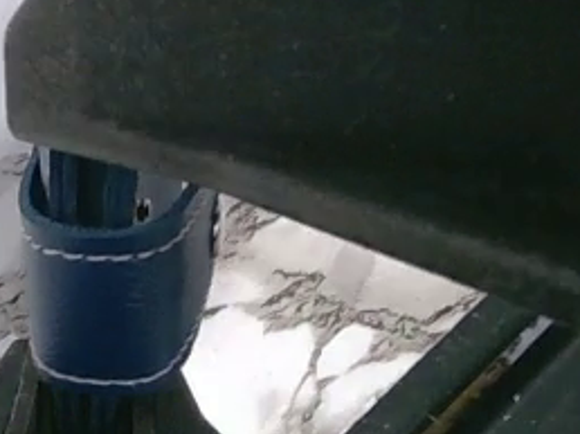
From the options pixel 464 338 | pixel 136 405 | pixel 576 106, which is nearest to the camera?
pixel 576 106

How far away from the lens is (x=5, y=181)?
17.3cm

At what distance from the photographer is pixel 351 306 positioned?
217 mm

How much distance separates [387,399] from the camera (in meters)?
0.228

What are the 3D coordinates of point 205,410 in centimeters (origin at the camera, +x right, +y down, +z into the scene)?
(-2.0, 4.5, 20.2)

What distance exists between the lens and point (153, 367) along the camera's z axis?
0.353 feet

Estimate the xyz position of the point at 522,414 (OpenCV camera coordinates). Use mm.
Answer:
(61, 54, 249)

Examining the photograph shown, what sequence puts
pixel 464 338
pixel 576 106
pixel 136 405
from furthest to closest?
pixel 464 338 → pixel 136 405 → pixel 576 106

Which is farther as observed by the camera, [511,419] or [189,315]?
[511,419]

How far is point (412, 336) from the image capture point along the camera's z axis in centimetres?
22.7

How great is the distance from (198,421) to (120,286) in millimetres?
19

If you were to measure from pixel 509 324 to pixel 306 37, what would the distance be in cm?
18.7

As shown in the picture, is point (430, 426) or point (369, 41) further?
point (430, 426)

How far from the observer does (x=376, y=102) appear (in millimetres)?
68

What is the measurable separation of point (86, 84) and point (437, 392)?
6.82 inches

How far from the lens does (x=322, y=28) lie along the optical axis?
0.227ft

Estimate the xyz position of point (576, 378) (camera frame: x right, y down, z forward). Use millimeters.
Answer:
(77, 45, 256)

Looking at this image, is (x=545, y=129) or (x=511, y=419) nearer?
(x=545, y=129)

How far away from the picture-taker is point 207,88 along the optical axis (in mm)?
76

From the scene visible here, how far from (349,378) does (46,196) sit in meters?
0.131

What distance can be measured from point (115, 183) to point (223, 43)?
3.3 centimetres

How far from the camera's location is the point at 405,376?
0.752ft

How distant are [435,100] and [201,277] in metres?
0.053
